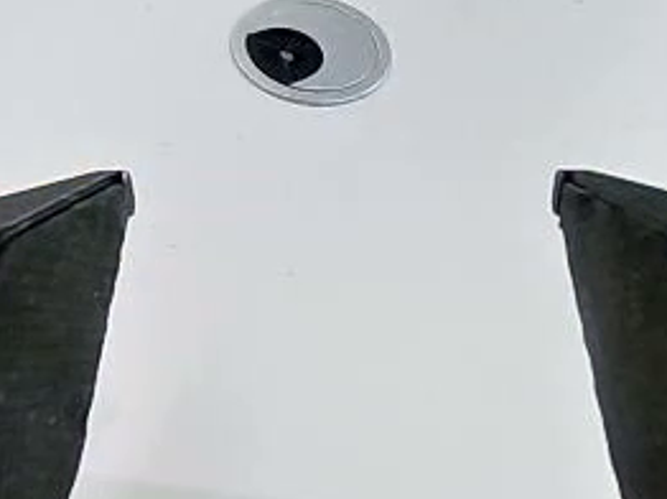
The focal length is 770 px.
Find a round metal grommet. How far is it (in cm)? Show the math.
Pixel: (311, 49)
Edge pixels: (232, 50), (388, 50)
Size in the image = 388 − 232 = 156 px
True size ≈ 5.7 cm
Depth = focal length × true size ÷ size in the image = 770 × 5.7 ÷ 156 = 28.1 cm
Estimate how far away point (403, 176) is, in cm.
25.1
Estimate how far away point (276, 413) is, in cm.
19.4
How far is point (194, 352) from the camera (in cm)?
20.1
